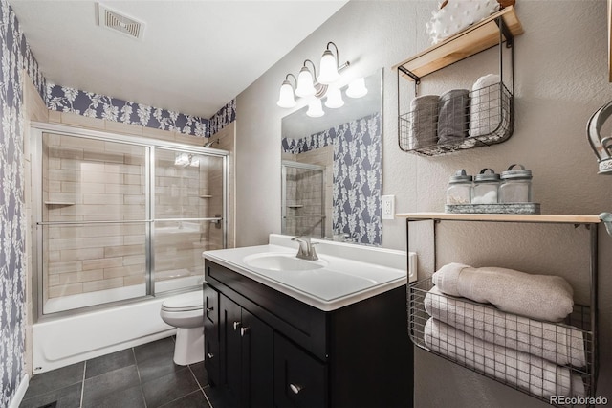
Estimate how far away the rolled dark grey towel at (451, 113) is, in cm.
93.0
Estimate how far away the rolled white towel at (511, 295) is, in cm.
75.2
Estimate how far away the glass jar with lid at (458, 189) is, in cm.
89.0
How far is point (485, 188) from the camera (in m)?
0.83
